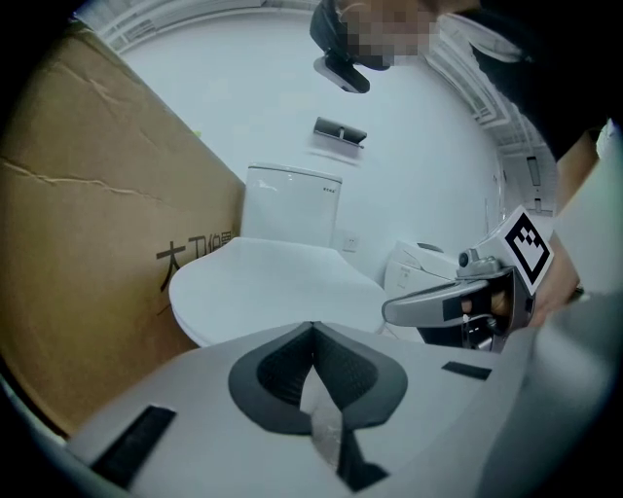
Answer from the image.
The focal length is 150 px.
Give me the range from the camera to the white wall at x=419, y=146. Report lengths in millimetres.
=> 811
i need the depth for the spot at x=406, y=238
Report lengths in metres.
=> 0.910
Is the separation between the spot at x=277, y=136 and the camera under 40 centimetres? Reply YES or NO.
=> NO
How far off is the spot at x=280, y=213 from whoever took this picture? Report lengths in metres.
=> 0.508
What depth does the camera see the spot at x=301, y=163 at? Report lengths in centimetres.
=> 72.0
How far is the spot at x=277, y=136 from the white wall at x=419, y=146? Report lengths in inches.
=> 39.8
